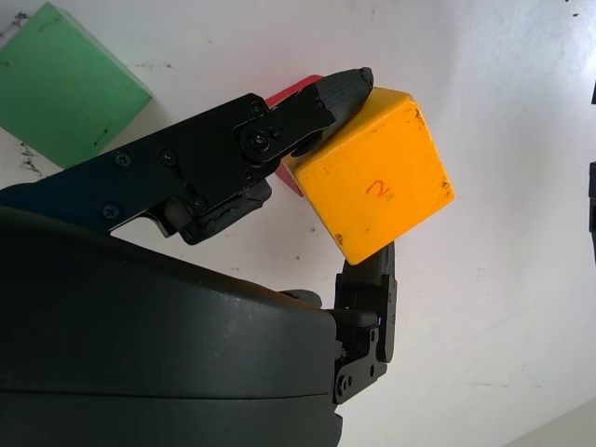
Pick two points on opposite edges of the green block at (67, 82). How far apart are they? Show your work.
Actual size ≈ 4.8 cm
Endpoints: (16, 137), (101, 47)
Size in the image = √((101 - 16)² + (137 - 47)²) = 124 px
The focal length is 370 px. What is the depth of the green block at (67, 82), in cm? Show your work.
Depth = focal length × actual size / size in the image = 370 × 4.8 / 124 = 14.3 cm
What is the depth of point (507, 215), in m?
0.36
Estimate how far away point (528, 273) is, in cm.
42.8
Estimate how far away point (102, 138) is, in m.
0.15
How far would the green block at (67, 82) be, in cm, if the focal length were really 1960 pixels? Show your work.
Depth = focal length × actual size / size in the image = 1960 × 4.8 / 124 = 75.9 cm
